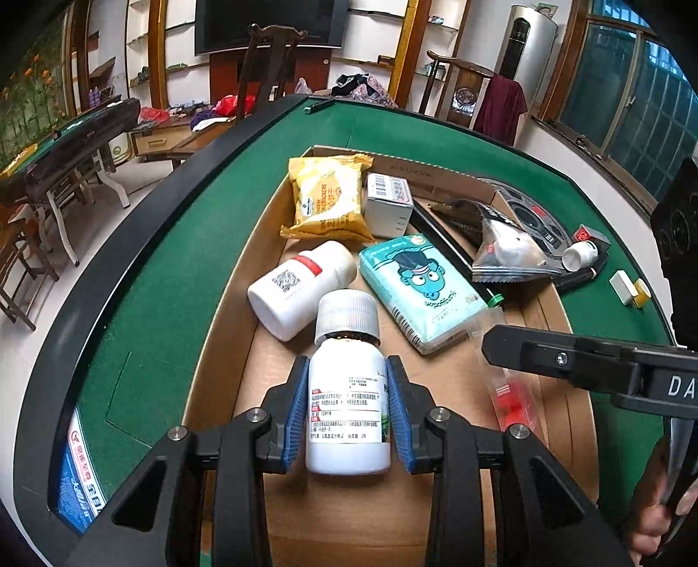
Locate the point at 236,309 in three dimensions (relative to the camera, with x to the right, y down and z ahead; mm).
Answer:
(-54, 7, 122)

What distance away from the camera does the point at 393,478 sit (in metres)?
0.105

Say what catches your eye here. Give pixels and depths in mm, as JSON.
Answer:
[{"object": "teal tissue pack", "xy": [421, 289], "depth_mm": 152}, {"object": "small white carton", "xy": [388, 202], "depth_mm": 178}, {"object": "yellow packet", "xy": [326, 199], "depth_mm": 171}, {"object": "white medicine bottle", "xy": [347, 406], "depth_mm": 93}, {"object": "cardboard box", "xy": [227, 349], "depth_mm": 112}]

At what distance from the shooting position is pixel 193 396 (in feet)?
0.277

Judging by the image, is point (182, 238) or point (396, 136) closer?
point (182, 238)

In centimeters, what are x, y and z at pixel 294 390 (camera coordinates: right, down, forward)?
(-2.0, 3.5, 9.4)

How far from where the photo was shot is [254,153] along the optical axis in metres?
0.291

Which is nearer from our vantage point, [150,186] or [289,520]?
[289,520]

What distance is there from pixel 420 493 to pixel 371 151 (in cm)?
37.7

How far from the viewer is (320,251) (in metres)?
0.145

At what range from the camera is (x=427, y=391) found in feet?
0.303

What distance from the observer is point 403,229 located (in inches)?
7.54

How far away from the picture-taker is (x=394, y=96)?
5.409 ft

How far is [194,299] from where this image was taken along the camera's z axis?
0.152m

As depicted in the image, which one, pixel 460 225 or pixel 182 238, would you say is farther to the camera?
pixel 460 225

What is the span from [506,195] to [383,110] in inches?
15.09

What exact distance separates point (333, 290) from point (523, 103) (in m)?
1.398

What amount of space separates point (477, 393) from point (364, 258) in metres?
0.108
